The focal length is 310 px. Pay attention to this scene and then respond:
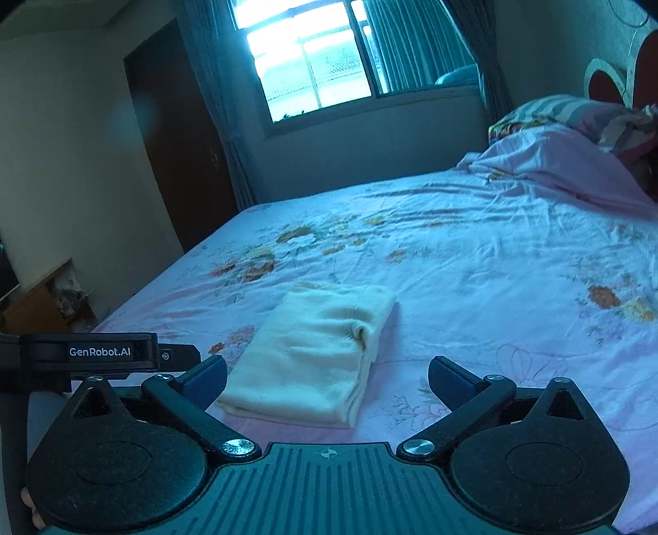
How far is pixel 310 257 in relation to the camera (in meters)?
0.764

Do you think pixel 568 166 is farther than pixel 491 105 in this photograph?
No

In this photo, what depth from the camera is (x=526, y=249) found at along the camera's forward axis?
1.693 ft

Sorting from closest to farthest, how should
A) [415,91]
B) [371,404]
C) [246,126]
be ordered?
[371,404]
[415,91]
[246,126]

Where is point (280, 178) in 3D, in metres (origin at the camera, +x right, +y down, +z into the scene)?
(-0.362, -0.798, 2.210)

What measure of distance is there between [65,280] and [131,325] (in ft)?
5.197

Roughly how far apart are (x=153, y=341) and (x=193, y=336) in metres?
0.477

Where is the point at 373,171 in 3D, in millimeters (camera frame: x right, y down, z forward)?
(310, -774, 2009)

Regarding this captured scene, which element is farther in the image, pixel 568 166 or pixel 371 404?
pixel 568 166

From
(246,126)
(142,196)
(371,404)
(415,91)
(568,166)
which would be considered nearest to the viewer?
(371,404)

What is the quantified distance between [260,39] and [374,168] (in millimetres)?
1453

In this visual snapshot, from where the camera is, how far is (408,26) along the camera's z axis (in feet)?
6.205

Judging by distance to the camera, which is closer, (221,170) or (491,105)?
(491,105)

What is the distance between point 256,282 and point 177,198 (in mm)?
2350

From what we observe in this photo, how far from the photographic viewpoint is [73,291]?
1.613m

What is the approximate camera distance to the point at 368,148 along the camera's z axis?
195.6 centimetres

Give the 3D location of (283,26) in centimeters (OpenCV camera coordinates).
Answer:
(-34.9, -199.2, 174.2)

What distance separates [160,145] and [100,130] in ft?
2.058

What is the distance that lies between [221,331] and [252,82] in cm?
213.3

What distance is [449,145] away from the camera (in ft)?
5.889

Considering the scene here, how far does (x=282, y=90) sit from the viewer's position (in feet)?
6.700

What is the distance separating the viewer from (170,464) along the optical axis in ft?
0.151

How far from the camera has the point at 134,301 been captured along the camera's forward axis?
870 millimetres
